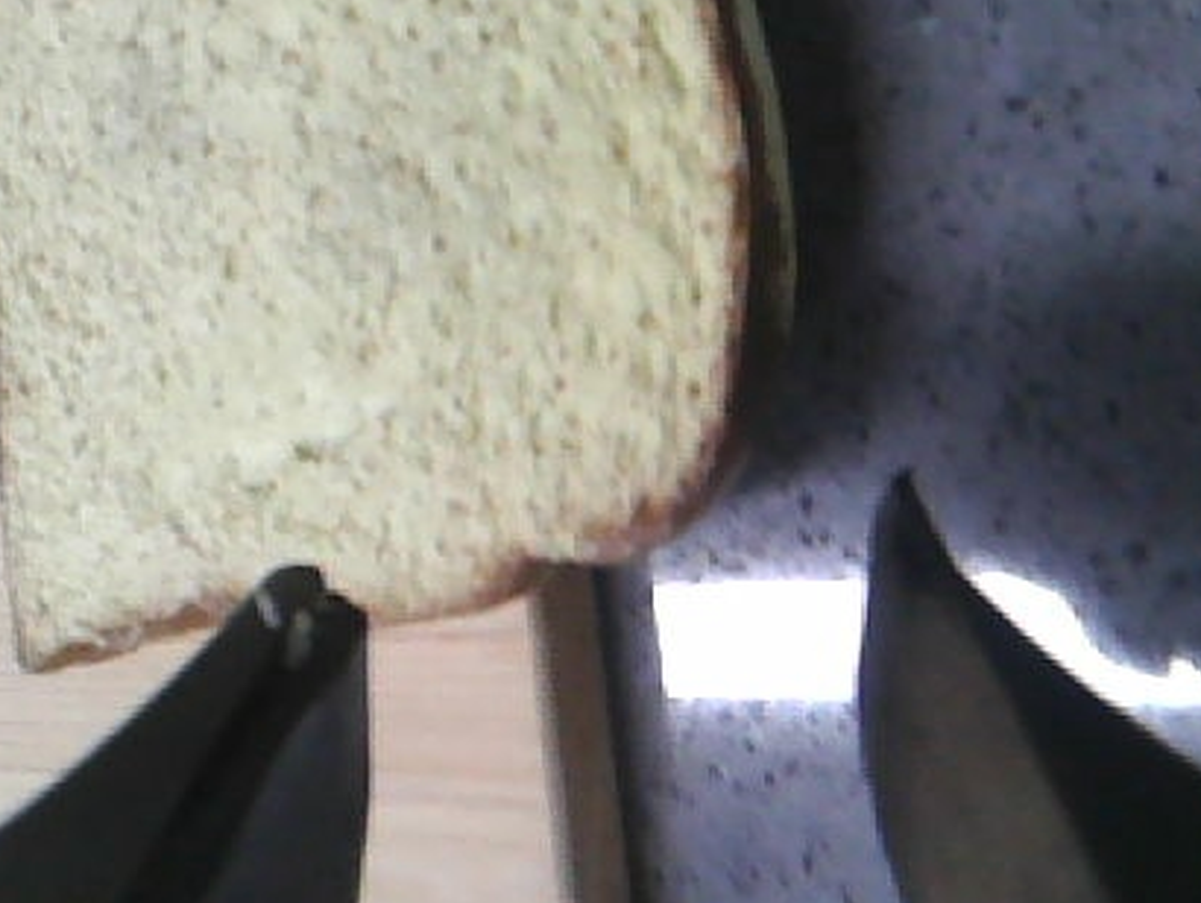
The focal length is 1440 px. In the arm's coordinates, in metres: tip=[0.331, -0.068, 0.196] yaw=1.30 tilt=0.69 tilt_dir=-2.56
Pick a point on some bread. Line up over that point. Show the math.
Bread: pixel (352, 150)
Where the gripper would land: (962, 544)
Offset right in the picture ~ -0.073 m
Offset up in the picture ~ 0.055 m
Picture right, in the arm's axes = (cos(yaw), sin(yaw)) = (cos(1.30), sin(1.30)) = (0.267, 0.964)
Picture up, in the arm's axes = (-sin(yaw), cos(yaw)) = (-0.964, 0.267)
Move = offset right * picture right + offset up * picture up = -0.073 * (0.267, 0.964) + 0.055 * (-0.964, 0.267) = (-0.073, -0.056) m
Target = tip + move = (0.331, -0.068) + (-0.073, -0.056) = (0.258, -0.124) m
Distance to move = sqrt((-0.073)**2 + (-0.056)**2) = 0.092 m
Lined up before the move (within 0.02 m)? 0.092 >= 0.02, so no
